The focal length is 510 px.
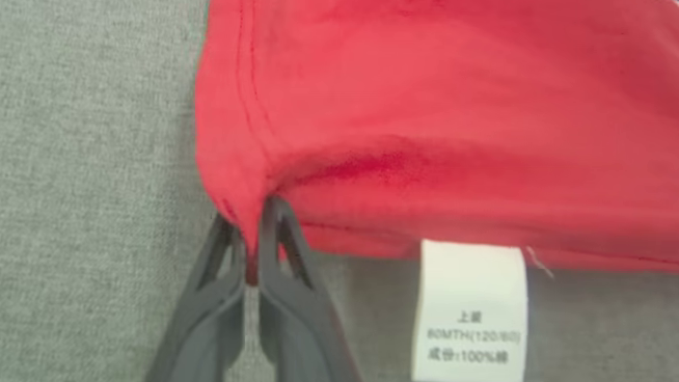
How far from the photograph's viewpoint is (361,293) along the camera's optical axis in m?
0.150

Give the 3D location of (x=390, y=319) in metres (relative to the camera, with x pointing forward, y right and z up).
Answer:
(0.149, 0.014, -0.037)

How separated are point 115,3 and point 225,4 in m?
0.043

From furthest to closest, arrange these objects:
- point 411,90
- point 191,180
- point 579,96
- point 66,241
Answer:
1. point 579,96
2. point 411,90
3. point 191,180
4. point 66,241

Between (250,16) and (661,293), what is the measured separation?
0.179 meters

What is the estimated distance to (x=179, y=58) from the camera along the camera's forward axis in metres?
0.176

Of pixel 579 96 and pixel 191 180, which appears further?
pixel 579 96

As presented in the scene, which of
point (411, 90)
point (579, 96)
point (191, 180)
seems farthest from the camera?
point (579, 96)

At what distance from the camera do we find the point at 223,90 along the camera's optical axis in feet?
0.536

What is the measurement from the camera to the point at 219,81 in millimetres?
167

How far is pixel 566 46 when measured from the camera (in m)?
0.212

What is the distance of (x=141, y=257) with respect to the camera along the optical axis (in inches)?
5.16

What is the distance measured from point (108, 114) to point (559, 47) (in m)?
0.171

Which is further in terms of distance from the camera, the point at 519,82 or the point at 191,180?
the point at 519,82

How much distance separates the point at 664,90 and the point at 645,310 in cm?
8.6

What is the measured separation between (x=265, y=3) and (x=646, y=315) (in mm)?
176

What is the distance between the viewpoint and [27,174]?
5.15 inches

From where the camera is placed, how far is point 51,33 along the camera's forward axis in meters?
0.163

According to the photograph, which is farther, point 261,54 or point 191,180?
point 261,54

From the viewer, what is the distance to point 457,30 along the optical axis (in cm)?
20.5

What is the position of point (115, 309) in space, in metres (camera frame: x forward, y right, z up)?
(0.121, -0.058, -0.031)

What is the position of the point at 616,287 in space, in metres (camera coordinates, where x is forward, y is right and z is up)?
(0.189, 0.093, -0.033)

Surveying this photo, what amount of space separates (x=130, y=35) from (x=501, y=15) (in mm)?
144
